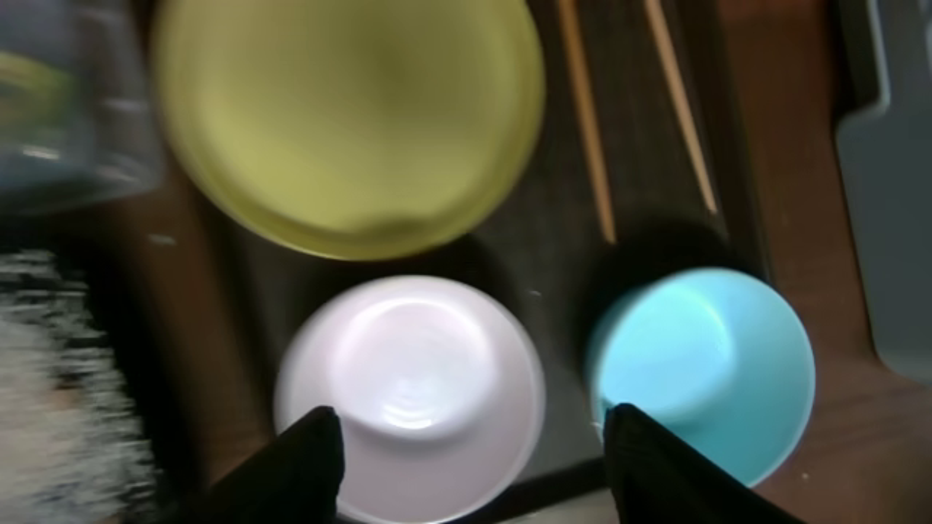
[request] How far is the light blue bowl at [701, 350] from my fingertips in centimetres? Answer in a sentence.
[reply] The straight-line distance between the gripper tips and the light blue bowl is 23.1 cm.
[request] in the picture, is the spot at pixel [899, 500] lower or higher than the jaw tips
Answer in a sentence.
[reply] In the picture, the spot at pixel [899, 500] appears lower than the jaw tips.
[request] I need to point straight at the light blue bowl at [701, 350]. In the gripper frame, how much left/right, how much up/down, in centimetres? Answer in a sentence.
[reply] To line the gripper up with the light blue bowl at [701, 350] in its own frame, it should move 13.8 cm right and 9.8 cm down.
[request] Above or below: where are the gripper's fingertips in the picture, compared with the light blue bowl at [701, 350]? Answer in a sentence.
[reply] In the picture, the gripper's fingertips are below the light blue bowl at [701, 350].
